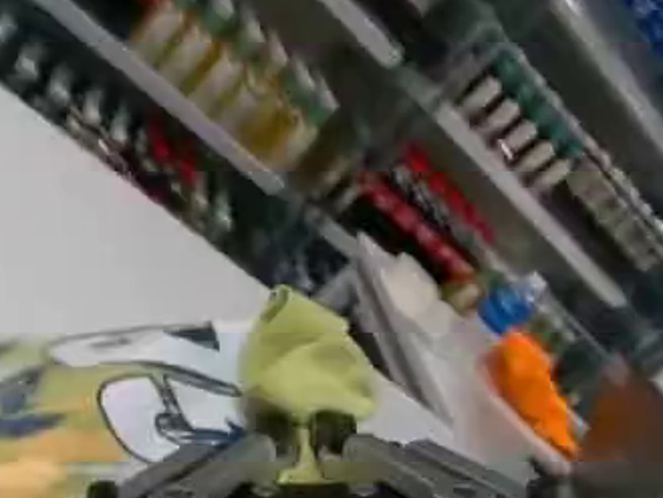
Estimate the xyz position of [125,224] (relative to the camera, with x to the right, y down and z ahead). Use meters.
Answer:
(-0.178, -0.021, 0.560)

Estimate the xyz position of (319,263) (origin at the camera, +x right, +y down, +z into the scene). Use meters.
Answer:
(-0.035, 0.035, 1.636)

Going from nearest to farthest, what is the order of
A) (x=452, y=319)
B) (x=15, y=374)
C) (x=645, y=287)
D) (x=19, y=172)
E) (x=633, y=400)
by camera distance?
(x=15, y=374) < (x=19, y=172) < (x=633, y=400) < (x=452, y=319) < (x=645, y=287)

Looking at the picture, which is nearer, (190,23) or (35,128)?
(35,128)

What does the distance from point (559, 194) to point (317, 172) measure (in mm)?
683

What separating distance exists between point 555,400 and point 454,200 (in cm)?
53.8

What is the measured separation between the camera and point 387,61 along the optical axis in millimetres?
1406

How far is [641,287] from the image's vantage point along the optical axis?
190.2 centimetres

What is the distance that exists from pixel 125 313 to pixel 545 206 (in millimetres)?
1442

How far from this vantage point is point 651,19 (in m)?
1.573

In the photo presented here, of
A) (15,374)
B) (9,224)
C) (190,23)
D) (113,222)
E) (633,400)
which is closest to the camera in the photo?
(15,374)

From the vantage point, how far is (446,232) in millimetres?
1649

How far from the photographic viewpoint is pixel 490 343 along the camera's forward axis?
112.7 cm

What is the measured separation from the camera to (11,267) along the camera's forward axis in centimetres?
39.2

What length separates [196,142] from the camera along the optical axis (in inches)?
58.34

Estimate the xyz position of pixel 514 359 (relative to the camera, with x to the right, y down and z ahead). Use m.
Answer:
(0.341, 0.210, 1.295)

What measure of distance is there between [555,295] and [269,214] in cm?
104.9

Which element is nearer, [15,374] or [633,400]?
[15,374]

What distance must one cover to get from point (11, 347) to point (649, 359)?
3.054 m

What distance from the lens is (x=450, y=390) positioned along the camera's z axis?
102.8cm

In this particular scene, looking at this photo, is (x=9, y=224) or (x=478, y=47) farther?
(x=478, y=47)

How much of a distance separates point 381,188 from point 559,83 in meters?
0.606

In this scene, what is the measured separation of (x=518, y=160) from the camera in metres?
1.633
